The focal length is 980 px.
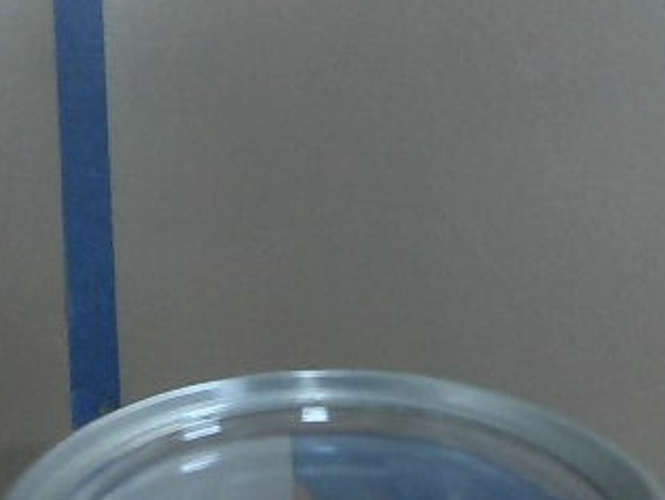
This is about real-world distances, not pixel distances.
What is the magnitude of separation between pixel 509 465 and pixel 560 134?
70 mm

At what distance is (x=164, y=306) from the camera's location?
19.7cm

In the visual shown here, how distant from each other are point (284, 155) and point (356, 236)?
22 millimetres

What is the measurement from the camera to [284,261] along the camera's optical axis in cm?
20.2

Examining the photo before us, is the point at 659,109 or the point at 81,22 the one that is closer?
the point at 81,22

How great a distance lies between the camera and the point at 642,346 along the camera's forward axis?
21.8cm

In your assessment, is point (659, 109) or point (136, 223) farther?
point (659, 109)

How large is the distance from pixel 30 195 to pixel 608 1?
0.128m

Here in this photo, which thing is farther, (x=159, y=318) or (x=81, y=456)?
(x=159, y=318)

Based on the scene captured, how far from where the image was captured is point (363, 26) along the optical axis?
20.4 cm

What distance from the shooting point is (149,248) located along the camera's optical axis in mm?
197

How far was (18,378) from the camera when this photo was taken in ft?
0.629

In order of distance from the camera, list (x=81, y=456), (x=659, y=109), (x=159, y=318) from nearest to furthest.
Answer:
1. (x=81, y=456)
2. (x=159, y=318)
3. (x=659, y=109)

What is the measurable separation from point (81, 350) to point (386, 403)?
6.3 cm

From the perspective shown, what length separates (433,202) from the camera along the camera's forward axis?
0.682ft

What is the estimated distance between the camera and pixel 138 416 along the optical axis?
18.8 centimetres

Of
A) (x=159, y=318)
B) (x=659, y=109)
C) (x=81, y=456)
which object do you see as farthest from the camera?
(x=659, y=109)

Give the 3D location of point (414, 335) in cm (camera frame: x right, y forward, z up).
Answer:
(1.7, 20.8, -1.8)

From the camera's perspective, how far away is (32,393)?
0.631 feet

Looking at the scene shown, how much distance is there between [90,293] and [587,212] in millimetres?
105

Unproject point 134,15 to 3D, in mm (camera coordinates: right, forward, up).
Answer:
(-40, 195, 47)

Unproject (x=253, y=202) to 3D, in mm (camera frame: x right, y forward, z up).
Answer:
(-16, 201, 10)
